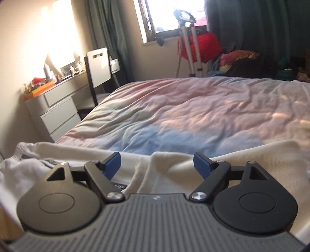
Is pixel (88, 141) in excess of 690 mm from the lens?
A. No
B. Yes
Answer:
A. No
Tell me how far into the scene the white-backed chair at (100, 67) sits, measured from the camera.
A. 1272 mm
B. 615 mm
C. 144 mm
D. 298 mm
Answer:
A. 1272 mm
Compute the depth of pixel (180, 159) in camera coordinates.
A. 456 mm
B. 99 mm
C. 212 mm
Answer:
C. 212 mm
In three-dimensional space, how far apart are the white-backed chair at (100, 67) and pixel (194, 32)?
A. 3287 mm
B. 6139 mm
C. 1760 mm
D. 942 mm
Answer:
D. 942 mm
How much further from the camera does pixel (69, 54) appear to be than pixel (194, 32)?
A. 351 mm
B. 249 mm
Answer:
A. 351 mm
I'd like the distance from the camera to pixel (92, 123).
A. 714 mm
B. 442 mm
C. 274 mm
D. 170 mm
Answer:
B. 442 mm
